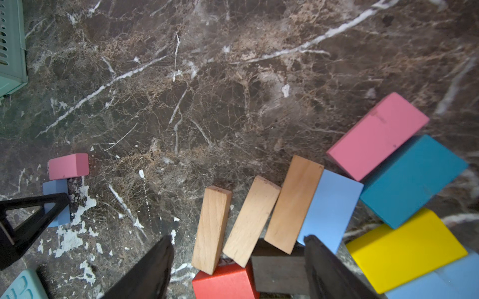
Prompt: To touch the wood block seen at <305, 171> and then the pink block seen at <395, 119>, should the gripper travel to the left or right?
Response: Right.

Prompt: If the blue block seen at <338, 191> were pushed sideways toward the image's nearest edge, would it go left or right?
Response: Right.

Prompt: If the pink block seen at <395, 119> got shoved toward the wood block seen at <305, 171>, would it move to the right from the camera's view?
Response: No.

